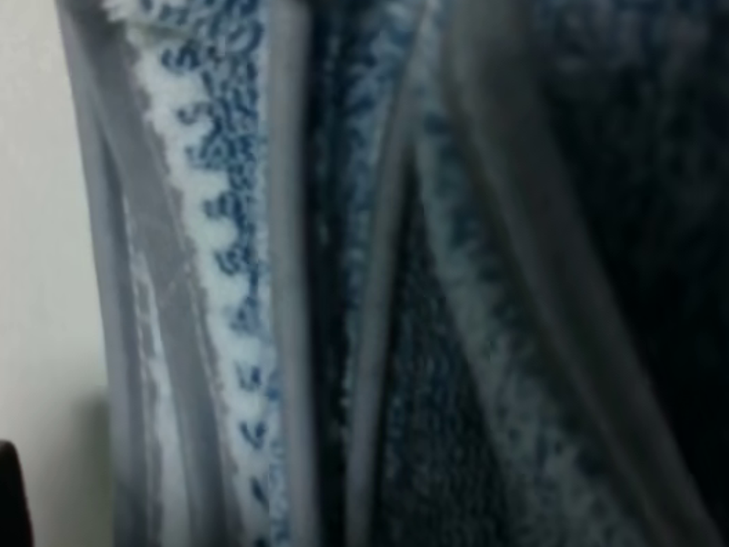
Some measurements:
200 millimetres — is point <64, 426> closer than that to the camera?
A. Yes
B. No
A.
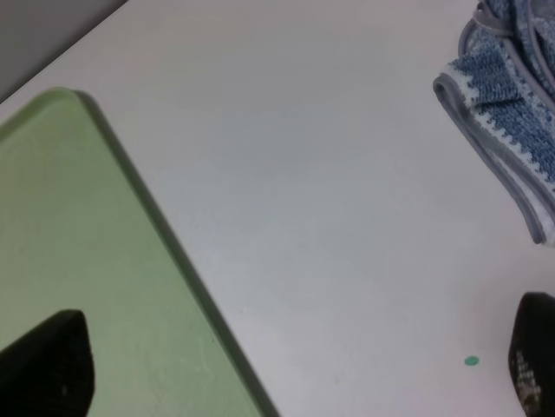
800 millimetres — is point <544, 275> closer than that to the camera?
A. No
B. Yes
B.
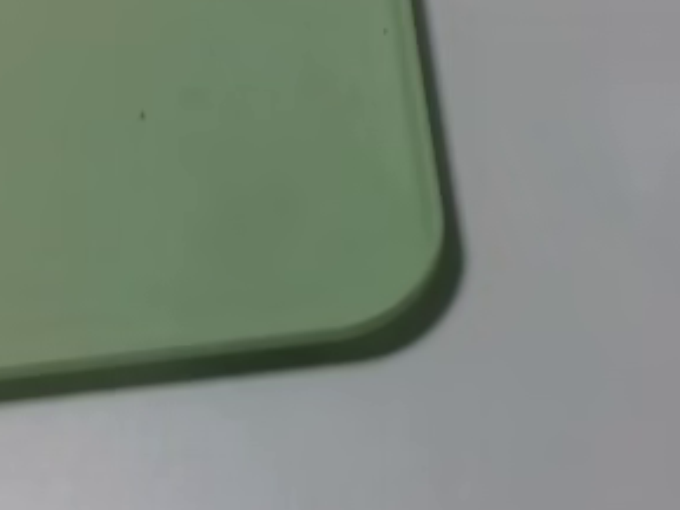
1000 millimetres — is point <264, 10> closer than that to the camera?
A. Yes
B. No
A.
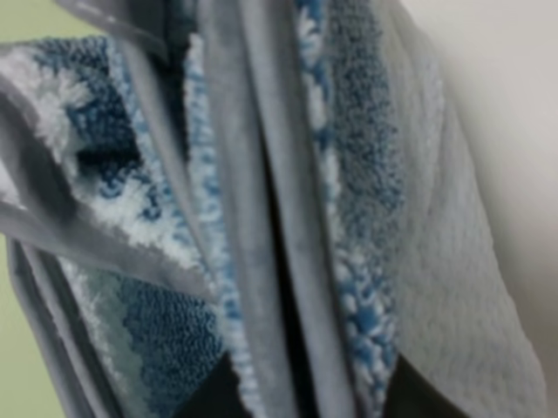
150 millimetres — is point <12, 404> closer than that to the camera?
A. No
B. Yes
A.
